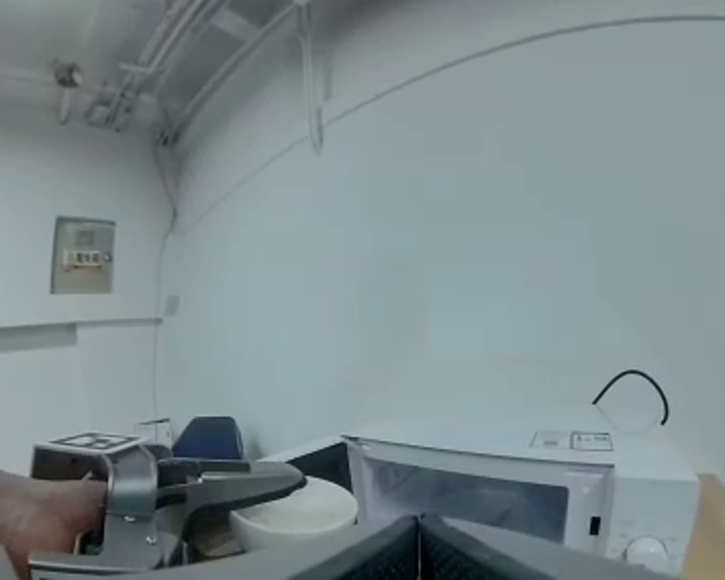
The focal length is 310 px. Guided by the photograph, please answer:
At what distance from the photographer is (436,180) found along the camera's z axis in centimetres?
97.3

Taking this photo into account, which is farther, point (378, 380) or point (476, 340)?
point (378, 380)

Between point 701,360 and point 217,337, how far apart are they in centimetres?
204.7

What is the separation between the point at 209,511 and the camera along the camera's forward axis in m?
0.15

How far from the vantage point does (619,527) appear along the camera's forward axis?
15.3 centimetres

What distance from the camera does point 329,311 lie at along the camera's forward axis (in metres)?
1.18

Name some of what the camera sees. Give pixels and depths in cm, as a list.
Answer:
- microwave (525,478): 24.1 cm
- bowl (291,509): 17.7 cm

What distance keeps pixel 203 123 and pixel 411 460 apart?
2782 mm

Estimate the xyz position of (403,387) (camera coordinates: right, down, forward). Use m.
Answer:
(0.125, 0.307, 0.940)

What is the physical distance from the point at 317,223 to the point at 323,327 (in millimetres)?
422

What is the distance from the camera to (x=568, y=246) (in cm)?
69.5

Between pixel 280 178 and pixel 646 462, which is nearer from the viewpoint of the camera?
pixel 646 462

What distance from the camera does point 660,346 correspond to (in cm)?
51.3

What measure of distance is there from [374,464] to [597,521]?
0.955 feet

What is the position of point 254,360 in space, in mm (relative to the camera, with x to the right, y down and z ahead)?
(-528, 323, 1459)

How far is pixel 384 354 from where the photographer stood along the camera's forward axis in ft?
3.28

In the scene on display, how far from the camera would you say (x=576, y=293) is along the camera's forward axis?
664 millimetres

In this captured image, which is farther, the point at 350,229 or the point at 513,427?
the point at 350,229
